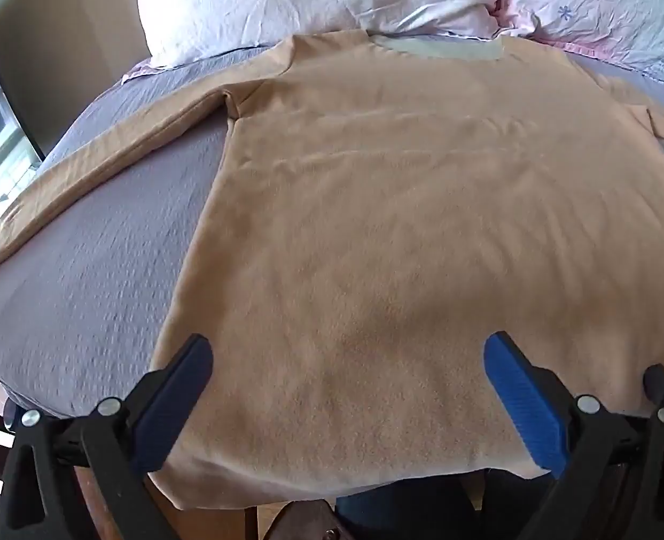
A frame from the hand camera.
How far off is the spot at <204, 206> from whoever took this picture (centimetres)? Just the number.
18.5
Is the spot at <225, 262> further back in the scene than the spot at <548, 93>? (yes/no)
no
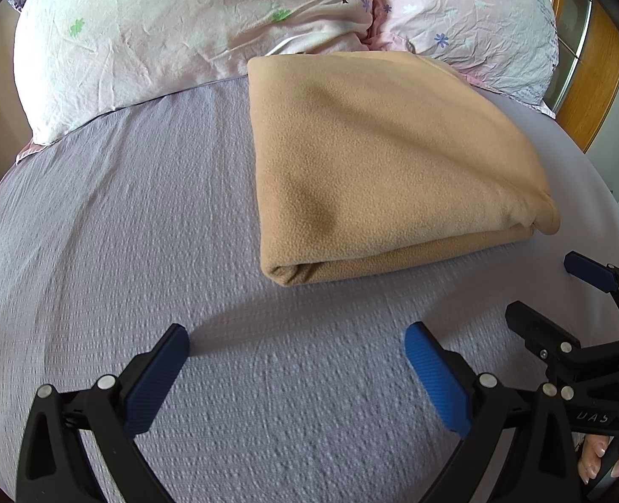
How far off is the spot at <497, 356> from whoever took this picture (centimetres)? Just the number.
10.5
Is the spot at <294, 399> further back in the scene than the spot at <143, 381>? (yes/no)
yes
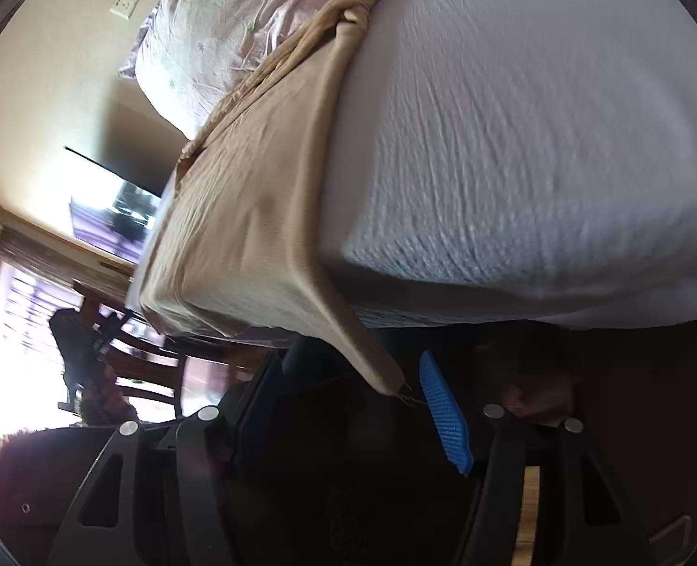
How far off is the spot at <144, 213> from whoever took this picture (centimetres)? Just the number.
280.7
Is the spot at <469, 127> further back in the scene than the spot at <238, 62>? (yes/no)
no
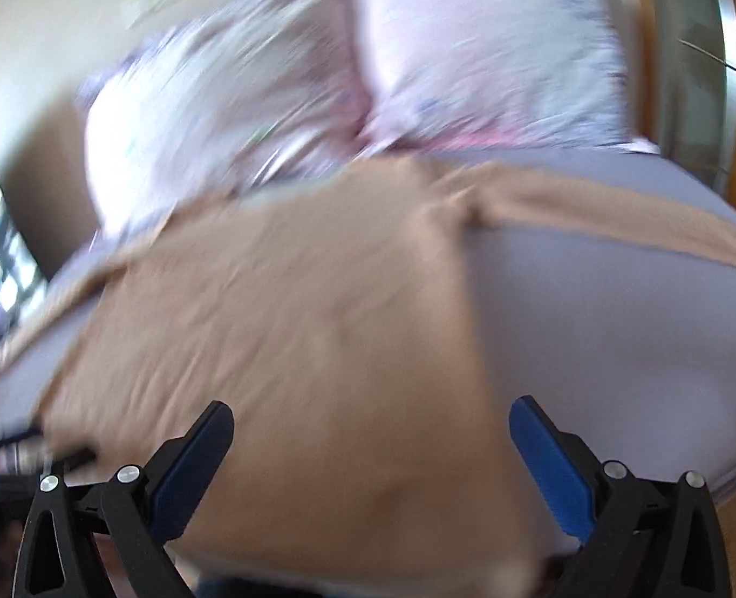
How far off is the spot at <198, 398> from whoever took this picture (centimetres)? Just the number.
18.9
Is the spot at <299, 520> further back in the scene than the spot at <486, 242>? (yes/no)
no
